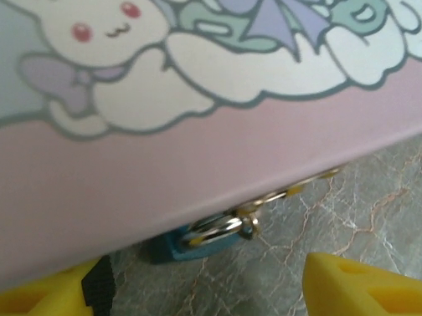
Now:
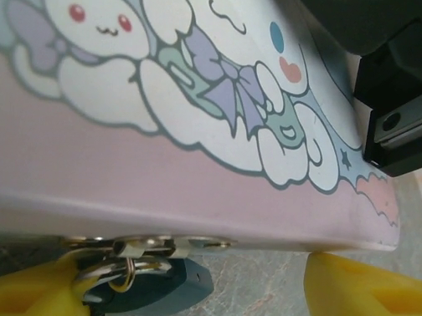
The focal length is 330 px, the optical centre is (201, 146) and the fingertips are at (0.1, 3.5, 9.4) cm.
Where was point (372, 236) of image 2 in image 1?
out of view
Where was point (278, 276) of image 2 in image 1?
[410, 168]
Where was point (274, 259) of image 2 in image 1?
[401, 151]
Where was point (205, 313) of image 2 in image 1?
[324, 211]
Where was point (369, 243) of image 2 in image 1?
out of view
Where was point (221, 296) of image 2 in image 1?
[340, 193]
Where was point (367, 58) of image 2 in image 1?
out of view
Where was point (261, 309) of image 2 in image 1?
[394, 204]
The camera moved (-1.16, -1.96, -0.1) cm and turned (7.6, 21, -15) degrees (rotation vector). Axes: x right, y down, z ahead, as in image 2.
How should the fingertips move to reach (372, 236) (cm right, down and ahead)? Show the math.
In image 1: out of view, so can't triangulate
Depth by eye: about 8.4 cm
Right of the camera = (x - centre x) * depth / focal length = (372 - 201) * 8.4 / 330 = 4.4 cm
Down from the camera = (y - centre y) * depth / focal length = (236 - 146) * 8.4 / 330 = 2.3 cm
From the fingertips = (right, down, depth) - fingertips = (4.4, 2.3, 8.4) - (0.1, 3.5, 9.4) = (4.3, -1.2, -1.0) cm
If I closed now, would that point be between the fingertips? maybe
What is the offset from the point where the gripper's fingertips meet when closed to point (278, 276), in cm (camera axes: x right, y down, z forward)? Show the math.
In image 1: (410, 168)
Lens distortion: small
With the camera's turn undone = (410, 168) rotated by (-7.6, -21, 15) degrees = (255, 240)
Shift in y = 240 - 276 = -36 px
Pixels from centre = 240 - 146 = 94 px
Depth = (focal length * move down - pixels from centre * move ahead) / shift = (330 * (-1.96) - 94 * (-0.1)) / (-36) = (-646.8 - (-9.4)) / (-36) = -637.4 / (-36) = 17.7 cm
Right of the camera = (x - centre x) * depth / focal length = (278 - 201) * 17.7 / 330 = 4.1 cm
Down from the camera = (y - centre y) * depth / focal length = (276 - 146) * 17.7 / 330 = 7.0 cm
From the fingertips = (right, down, depth) - fingertips = (4.1, 7.0, 17.7) - (0.1, 3.5, 9.4) = (4.0, 3.5, 8.3) cm
If I closed now, would that point be between the fingertips? no
